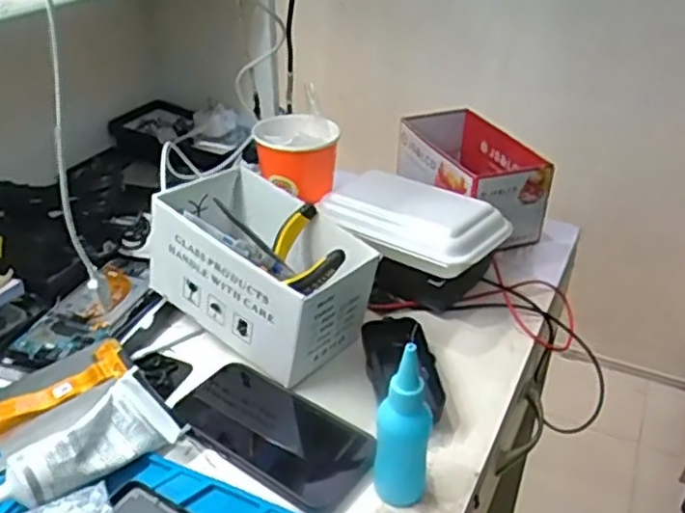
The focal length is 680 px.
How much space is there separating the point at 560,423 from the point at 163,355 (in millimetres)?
1257

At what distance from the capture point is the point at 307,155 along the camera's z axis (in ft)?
2.162

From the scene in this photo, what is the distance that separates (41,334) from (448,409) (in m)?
0.346

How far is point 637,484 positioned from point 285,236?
1.146 metres

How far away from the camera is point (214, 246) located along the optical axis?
0.544 meters

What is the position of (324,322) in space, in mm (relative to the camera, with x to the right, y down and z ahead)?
(-14, 52, 534)

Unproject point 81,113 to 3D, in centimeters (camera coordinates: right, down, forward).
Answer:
(-33.9, -18.6, 88.3)

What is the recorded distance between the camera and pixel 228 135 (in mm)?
913

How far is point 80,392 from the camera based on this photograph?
1.669 feet

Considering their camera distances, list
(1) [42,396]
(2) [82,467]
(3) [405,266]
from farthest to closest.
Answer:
(3) [405,266]
(1) [42,396]
(2) [82,467]

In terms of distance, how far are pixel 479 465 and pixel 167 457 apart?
0.741 ft

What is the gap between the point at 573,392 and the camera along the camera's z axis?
1.607 m

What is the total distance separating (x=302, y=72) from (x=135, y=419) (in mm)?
1483

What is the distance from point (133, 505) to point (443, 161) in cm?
45.8

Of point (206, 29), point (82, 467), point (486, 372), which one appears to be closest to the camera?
point (82, 467)

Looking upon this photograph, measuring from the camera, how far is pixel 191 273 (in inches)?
22.68

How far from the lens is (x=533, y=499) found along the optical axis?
4.685 feet

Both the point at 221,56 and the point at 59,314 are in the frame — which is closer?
the point at 59,314

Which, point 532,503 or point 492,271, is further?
point 532,503

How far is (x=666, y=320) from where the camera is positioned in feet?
4.835

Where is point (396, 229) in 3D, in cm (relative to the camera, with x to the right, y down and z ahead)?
(4.8, -2.4, 61.3)

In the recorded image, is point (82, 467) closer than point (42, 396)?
Yes

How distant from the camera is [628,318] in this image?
150.3 cm
